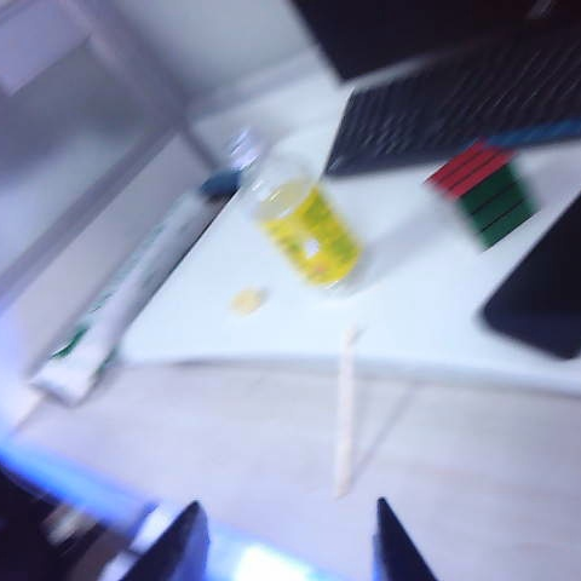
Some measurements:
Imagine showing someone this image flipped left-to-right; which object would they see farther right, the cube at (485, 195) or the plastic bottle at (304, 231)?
The plastic bottle

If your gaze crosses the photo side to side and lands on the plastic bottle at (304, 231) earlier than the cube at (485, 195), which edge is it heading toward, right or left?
Right

